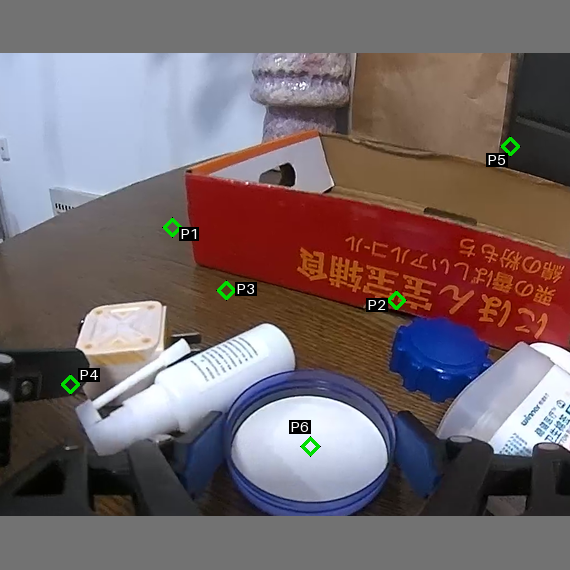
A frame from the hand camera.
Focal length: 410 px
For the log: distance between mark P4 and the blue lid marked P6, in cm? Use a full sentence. A straight line from mark P4 to the blue lid marked P6 would be 9.4 cm long.
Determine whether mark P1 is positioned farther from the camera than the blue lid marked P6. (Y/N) Y
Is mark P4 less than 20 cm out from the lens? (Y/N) Y
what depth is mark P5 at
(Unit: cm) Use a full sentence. In camera coordinates, mark P5 has a depth of 37.8 cm.
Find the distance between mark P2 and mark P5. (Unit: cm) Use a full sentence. The segment joining mark P2 and mark P5 has a length of 27.8 cm.
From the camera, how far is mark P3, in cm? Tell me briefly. The depth at mark P3 is 27.4 cm.
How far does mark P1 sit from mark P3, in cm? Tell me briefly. Mark P3 and mark P1 are 13.5 cm apart.
